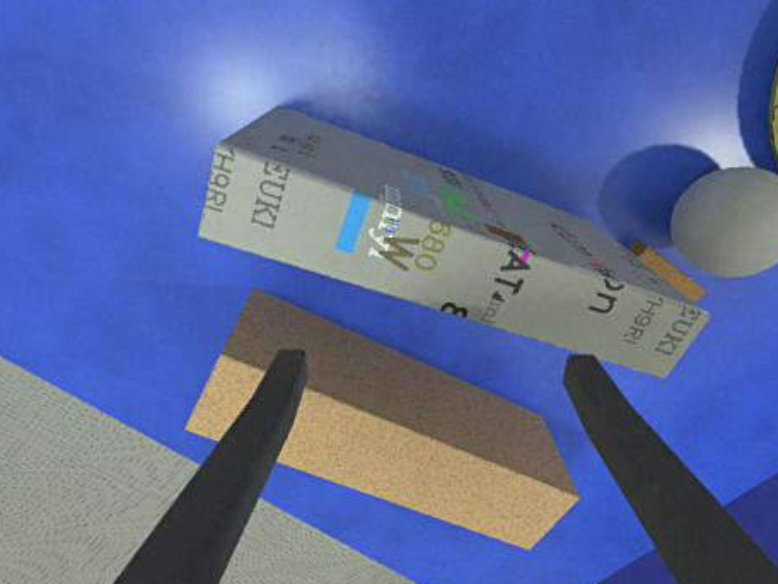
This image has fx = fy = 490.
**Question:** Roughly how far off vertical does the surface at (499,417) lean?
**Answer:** 0 deg

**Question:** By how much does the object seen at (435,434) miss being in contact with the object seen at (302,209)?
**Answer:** 7.2 cm

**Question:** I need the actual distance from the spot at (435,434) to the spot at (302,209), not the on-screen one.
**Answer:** 15.4 cm

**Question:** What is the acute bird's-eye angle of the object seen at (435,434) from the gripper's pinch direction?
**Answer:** 29 deg

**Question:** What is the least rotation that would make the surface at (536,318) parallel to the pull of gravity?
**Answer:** 90 deg

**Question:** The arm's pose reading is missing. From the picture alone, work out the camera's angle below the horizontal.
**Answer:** 63 deg

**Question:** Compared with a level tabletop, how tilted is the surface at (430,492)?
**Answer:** 0 deg

